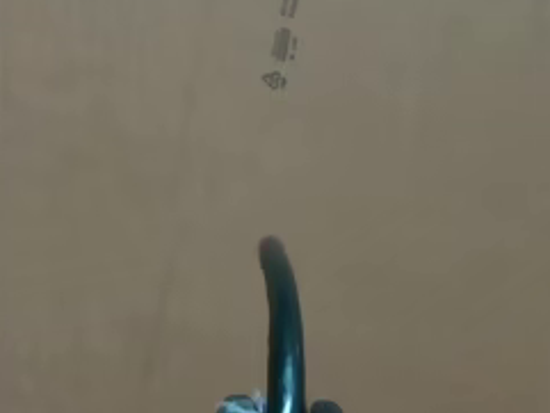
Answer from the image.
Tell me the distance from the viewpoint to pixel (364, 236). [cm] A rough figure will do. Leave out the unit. 50
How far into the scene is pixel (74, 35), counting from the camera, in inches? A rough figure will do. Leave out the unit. 18
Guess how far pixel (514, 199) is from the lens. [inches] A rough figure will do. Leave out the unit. 19
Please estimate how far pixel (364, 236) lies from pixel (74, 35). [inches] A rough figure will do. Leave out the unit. 9
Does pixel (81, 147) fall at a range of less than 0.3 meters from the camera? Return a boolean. false
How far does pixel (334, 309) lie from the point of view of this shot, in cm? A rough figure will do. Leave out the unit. 54
